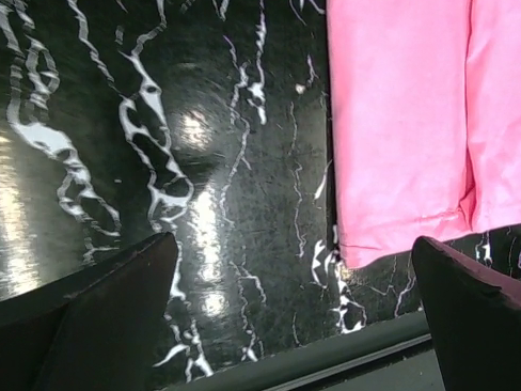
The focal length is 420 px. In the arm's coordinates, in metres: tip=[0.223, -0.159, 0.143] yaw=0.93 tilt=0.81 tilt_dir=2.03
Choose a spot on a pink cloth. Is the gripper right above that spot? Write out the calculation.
Pink cloth: at (443, 18)
Where the gripper would land: (205, 190)
Gap right in the image ≈ 0.185 m
Gap up in the image ≈ 0.125 m
Image right, in the arm's axes = (cos(yaw), sin(yaw)) = (cos(0.93), sin(0.93)) = (0.598, 0.802)
Image up, in the arm's axes = (-sin(yaw), cos(yaw)) = (-0.802, 0.598)
Move = gap right × image right + gap up × image up = 0.185 × (0.598, 0.802) + 0.125 × (-0.802, 0.598) = (0.010, 0.223) m
New position = tip + move = (0.223, -0.159) + (0.010, 0.223) = (0.233, 0.064) m
Length of the move = √(0.010² + 0.223²) = 0.223 m
Lined up (within 0.02 m)? 0.223 ≥ 0.02, so no
